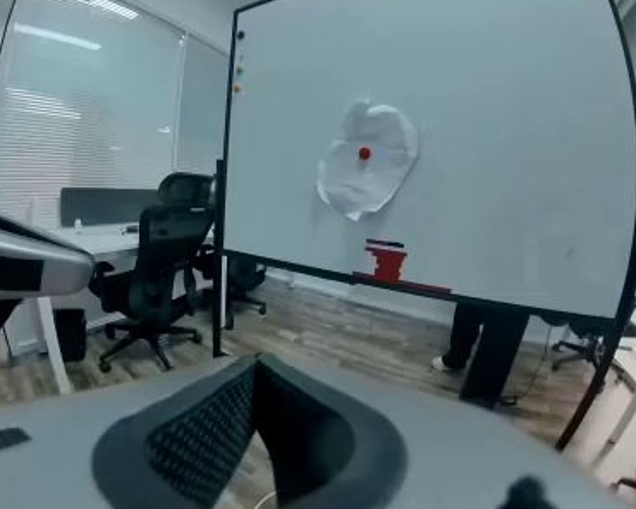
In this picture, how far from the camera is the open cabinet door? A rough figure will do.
I can't see the open cabinet door here.

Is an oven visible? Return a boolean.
False

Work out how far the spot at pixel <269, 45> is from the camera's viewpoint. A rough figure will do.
Approx. 675 millimetres.

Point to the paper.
<368, 159>

